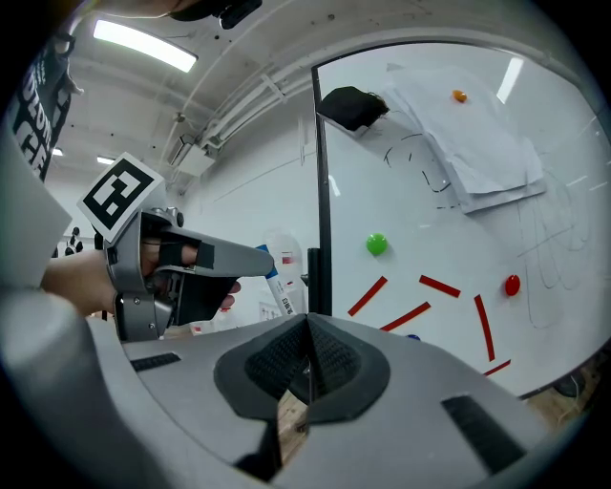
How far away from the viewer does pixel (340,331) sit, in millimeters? 75
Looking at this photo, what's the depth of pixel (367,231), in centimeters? 20.7
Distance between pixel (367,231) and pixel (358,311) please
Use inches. 4.9
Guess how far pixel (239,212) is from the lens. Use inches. 76.1
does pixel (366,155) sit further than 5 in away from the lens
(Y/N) Y
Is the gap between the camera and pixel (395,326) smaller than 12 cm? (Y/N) N
